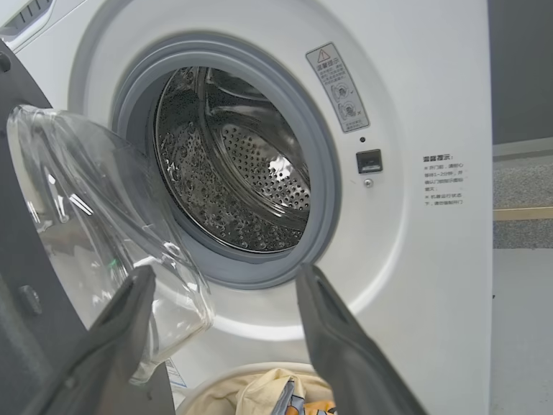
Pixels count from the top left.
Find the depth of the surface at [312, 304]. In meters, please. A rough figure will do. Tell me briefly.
Close to 0.09 metres.
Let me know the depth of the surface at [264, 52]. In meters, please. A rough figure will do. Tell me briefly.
Around 0.39 metres.
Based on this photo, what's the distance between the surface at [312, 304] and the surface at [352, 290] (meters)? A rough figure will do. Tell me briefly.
Approximately 0.39 metres.
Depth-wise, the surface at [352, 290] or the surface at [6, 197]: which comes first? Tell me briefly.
Should be the surface at [6, 197].
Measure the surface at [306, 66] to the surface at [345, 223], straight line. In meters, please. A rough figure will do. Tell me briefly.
They're about 0.18 metres apart.
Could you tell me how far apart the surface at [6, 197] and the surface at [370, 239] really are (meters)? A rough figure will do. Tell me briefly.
That's roughly 0.36 metres.
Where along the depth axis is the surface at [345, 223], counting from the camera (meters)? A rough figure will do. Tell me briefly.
It's 0.44 metres away.
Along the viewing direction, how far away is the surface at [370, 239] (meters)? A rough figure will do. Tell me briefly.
Approximately 0.43 metres.
